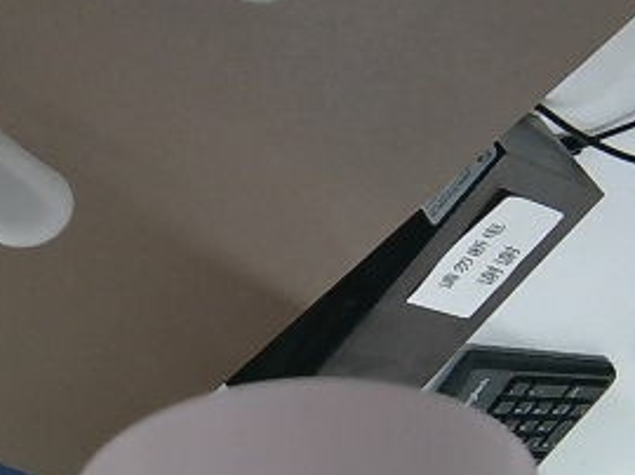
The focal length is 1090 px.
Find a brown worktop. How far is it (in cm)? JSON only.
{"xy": [370, 106], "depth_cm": 42.7}
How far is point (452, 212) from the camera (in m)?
0.539
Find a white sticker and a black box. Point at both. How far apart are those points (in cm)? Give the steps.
White sticker: at (490, 257), depth ≈ 57.3 cm
Black box: at (346, 353), depth ≈ 59.3 cm
Gap across the image ≈ 9.0 cm
Depth gap = 59.3 - 57.3 = 2.0 cm
Total distance = √(gap across the image² + depth gap²) = √(9.0² + 2.0²) = 9.2 cm
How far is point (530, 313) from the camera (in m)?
0.737
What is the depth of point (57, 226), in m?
0.209
